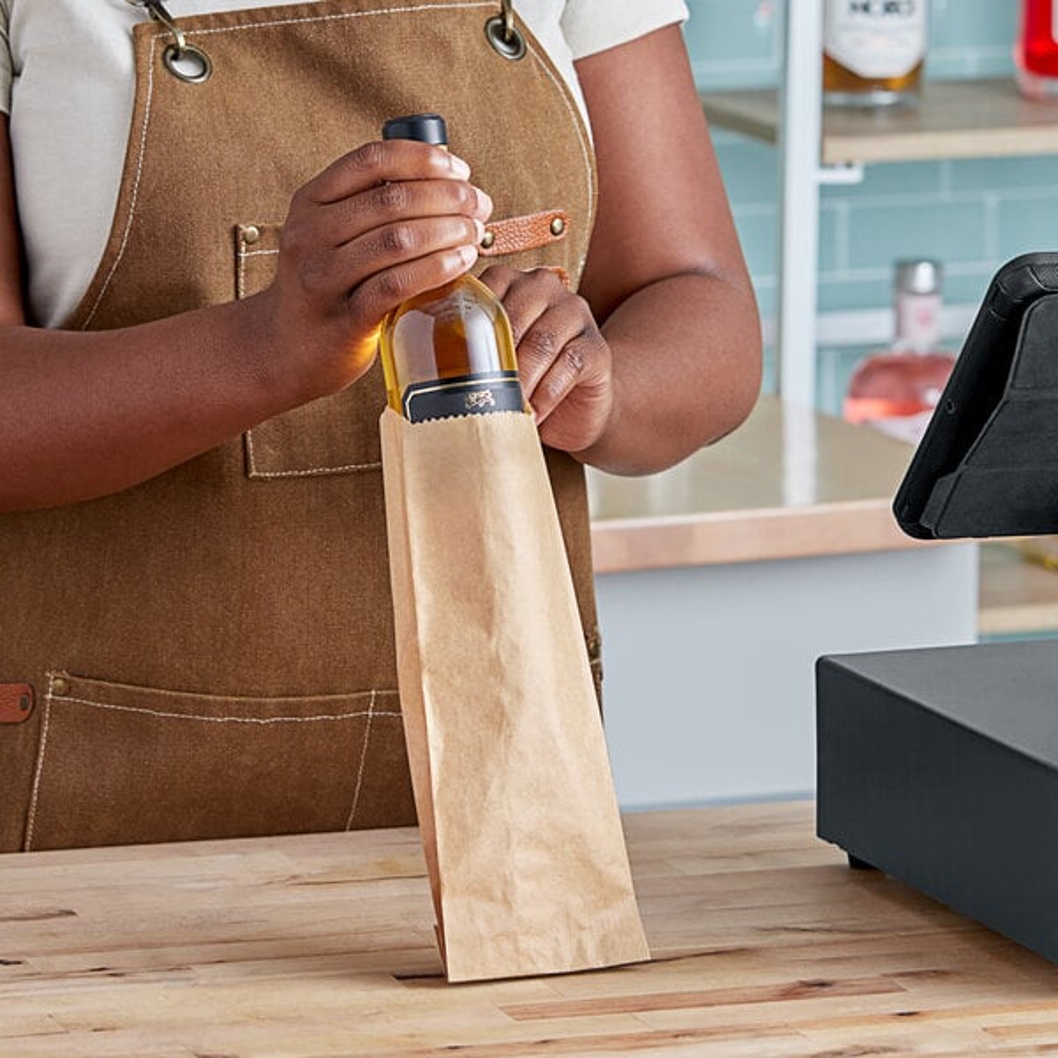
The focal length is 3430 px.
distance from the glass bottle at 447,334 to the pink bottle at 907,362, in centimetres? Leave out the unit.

194

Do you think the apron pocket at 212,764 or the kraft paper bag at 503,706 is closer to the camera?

kraft paper bag

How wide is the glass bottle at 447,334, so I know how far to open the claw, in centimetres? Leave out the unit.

7

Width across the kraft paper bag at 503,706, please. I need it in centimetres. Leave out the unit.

10

